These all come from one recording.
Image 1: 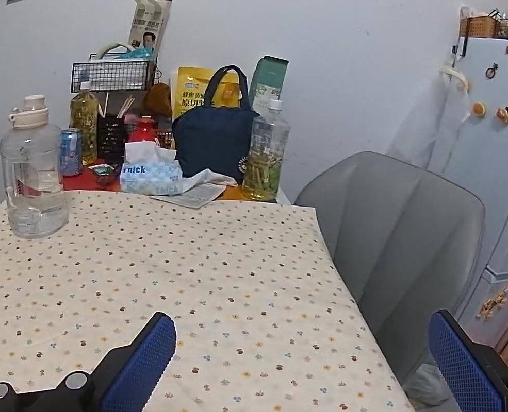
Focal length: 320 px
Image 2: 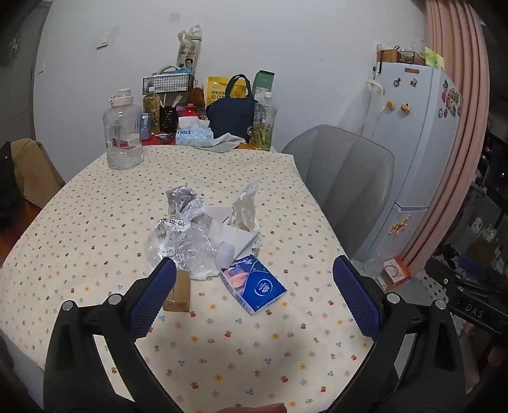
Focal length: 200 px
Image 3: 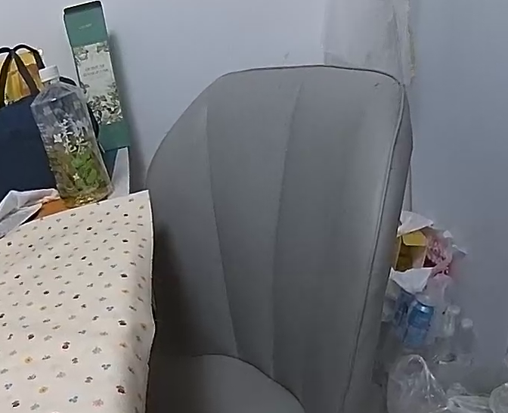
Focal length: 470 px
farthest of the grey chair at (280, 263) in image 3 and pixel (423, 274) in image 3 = pixel (423, 274) in image 3
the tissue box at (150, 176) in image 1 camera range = 649 mm
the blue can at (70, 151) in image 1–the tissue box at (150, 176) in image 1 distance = 258 mm
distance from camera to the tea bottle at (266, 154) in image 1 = 702 mm
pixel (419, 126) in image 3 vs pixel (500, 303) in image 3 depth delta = 197 mm
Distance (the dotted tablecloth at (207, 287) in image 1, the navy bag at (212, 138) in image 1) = 432 mm
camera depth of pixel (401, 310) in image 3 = 1033 mm
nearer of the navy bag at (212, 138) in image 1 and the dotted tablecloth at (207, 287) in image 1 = the dotted tablecloth
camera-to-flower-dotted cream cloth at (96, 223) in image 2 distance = 275 mm
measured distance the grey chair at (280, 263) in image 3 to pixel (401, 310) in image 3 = 525 mm
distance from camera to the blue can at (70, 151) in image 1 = 692 mm
